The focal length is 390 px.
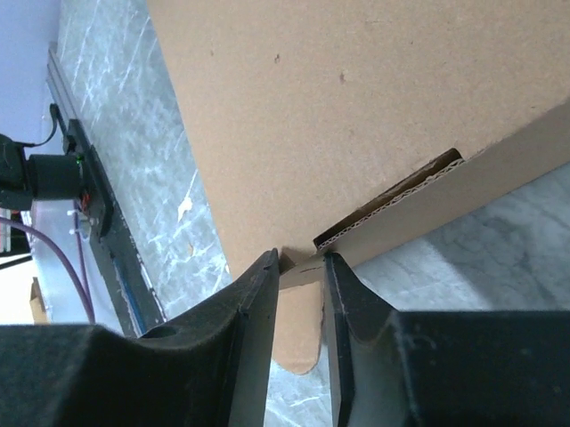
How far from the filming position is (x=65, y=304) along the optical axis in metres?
0.768

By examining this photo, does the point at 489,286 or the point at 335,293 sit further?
the point at 489,286

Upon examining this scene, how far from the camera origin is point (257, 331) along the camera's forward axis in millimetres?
105

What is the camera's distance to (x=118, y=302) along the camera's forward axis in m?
0.502

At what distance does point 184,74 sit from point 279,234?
103 millimetres

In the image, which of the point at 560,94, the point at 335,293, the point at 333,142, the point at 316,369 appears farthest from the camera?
the point at 316,369

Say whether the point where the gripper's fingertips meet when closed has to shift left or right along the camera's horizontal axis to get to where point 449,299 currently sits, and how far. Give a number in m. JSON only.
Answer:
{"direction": "right", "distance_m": 0.064}

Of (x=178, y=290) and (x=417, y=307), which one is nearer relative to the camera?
(x=417, y=307)

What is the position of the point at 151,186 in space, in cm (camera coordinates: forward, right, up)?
(40.5, -13.4, 2.8)

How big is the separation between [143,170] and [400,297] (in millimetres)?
322

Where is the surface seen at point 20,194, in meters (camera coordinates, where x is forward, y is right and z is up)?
(0.497, -0.321, 0.023)

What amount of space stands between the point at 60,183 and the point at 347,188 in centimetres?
51.4

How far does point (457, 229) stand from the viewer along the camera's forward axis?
0.157m

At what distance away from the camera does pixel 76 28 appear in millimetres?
578

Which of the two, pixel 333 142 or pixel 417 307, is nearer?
pixel 333 142

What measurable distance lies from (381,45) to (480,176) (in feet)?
0.154

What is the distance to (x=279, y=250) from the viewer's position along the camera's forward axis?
148 mm

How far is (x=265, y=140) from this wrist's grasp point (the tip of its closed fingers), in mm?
48

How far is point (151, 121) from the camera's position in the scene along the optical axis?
1.289 ft

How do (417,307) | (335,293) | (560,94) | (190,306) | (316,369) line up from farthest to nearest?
(190,306) > (316,369) > (417,307) > (335,293) > (560,94)

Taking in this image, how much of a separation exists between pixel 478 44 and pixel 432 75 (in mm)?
13

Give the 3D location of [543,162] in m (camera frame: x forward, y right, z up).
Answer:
(0.114, 0.081, 0.016)

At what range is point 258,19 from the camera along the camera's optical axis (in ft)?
0.486

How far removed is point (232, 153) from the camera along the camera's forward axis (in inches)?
6.57

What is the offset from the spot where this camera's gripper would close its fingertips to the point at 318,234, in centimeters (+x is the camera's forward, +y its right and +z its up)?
(-1.7, 0.4, 1.1)

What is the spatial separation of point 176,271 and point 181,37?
23.1 centimetres

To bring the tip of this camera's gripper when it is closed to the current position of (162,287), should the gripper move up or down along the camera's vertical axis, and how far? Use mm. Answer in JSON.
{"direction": "down", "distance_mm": 57}
